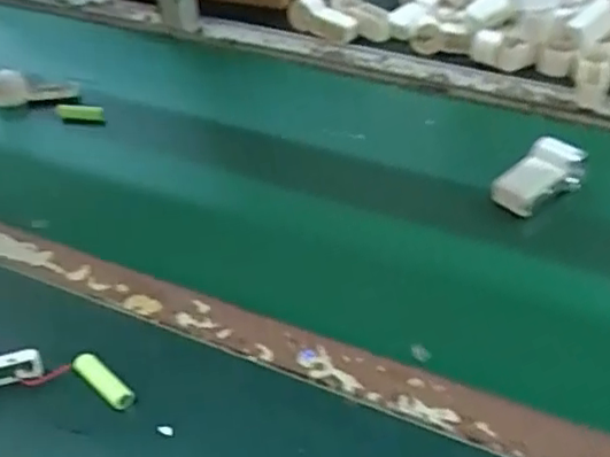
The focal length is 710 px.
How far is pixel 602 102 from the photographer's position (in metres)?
0.755

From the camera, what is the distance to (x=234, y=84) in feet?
3.535

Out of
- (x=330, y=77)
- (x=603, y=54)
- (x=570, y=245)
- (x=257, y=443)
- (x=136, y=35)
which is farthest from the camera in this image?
(x=136, y=35)

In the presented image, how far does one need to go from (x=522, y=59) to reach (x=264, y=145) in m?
0.317

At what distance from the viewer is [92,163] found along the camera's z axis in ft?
2.644

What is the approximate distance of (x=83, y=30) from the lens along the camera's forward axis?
3.861 feet

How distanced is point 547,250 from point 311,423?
0.283 meters

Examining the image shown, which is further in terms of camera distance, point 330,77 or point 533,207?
point 330,77

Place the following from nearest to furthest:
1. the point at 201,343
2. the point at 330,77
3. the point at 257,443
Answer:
the point at 257,443
the point at 201,343
the point at 330,77

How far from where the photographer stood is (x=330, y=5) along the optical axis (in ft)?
2.987

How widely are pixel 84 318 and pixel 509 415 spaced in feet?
1.129

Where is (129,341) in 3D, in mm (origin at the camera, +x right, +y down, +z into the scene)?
(-137, 88, 557)

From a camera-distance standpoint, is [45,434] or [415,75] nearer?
[45,434]

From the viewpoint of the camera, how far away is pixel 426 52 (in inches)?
34.93

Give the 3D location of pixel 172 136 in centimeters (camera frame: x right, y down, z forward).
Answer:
(-15.6, -10.9, 84.4)

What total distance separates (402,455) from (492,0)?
0.592m

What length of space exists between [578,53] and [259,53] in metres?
0.425

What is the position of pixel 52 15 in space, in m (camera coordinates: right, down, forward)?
(-0.414, -0.349, 1.178)

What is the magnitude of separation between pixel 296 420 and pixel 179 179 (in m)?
0.348

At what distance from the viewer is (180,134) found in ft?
2.745

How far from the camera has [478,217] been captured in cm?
66.1

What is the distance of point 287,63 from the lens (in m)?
0.948

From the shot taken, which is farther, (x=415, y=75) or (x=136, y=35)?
(x=136, y=35)
